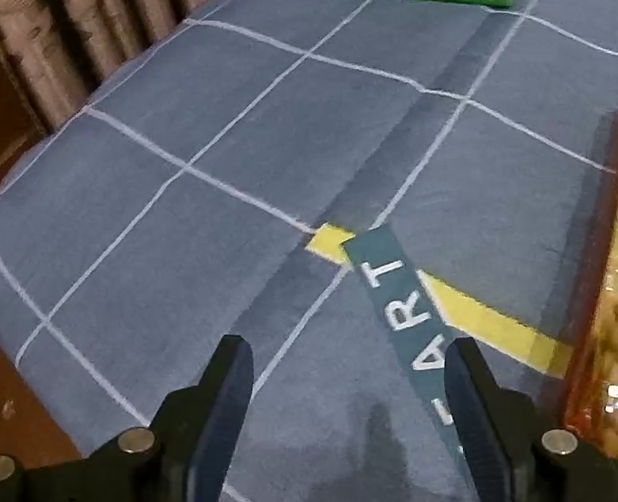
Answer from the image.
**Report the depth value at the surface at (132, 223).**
about 27.1 cm

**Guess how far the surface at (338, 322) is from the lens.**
about 22.0 cm

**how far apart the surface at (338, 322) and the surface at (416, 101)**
about 15.2 cm

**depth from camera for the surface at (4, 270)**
about 26.7 cm

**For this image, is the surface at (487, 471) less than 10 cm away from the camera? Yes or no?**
yes

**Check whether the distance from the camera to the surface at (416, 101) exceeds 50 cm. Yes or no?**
no

